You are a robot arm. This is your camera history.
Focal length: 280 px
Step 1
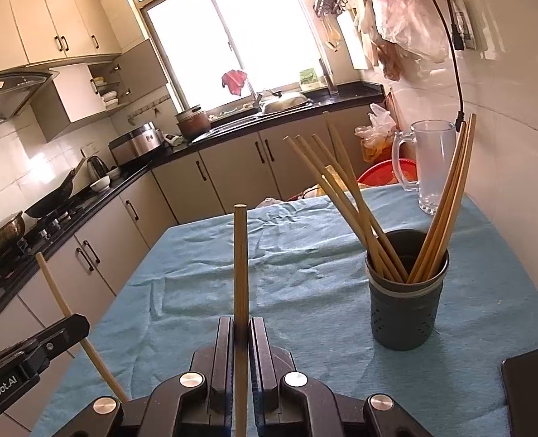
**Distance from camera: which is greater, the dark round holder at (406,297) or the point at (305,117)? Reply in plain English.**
In terms of distance to the camera, between the dark round holder at (406,297) and the point at (305,117) the larger belongs to the point at (305,117).

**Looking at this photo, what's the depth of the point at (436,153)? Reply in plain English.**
Seen from the camera, the point at (436,153) lies at a depth of 38.1 cm.

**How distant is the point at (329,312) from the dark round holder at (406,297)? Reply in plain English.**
A string stretched from the dark round holder at (406,297) to the point at (329,312) would measure 13.5 cm.

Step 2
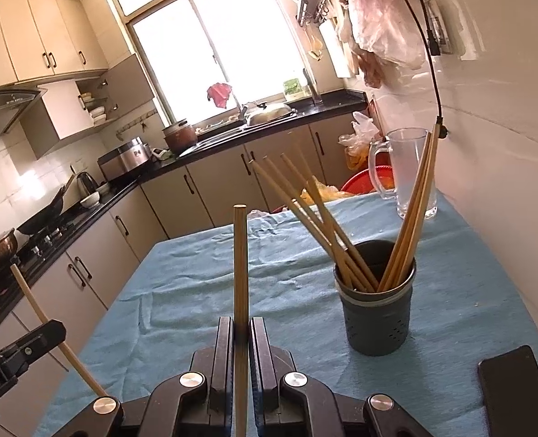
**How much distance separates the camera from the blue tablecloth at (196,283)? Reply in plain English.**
In camera coordinates, the blue tablecloth at (196,283) has a depth of 47.7 cm.

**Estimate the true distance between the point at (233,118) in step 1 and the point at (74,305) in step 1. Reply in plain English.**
The straight-line distance between the point at (233,118) in step 1 and the point at (74,305) in step 1 is 159.6 cm.

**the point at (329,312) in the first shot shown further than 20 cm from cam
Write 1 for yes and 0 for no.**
1

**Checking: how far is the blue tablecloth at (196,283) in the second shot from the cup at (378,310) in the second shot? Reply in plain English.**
The actual distance between the blue tablecloth at (196,283) in the second shot and the cup at (378,310) in the second shot is close to 34.4 cm.

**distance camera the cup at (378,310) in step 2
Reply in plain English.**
The z-distance from the camera to the cup at (378,310) in step 2 is 22.2 cm.

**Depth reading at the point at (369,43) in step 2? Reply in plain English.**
Relative to the camera, the point at (369,43) in step 2 sits at a depth of 55.3 cm.

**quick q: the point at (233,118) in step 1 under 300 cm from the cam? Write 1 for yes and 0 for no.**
1

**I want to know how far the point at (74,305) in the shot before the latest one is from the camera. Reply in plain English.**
The point at (74,305) in the shot before the latest one sits 89.7 cm from the camera.

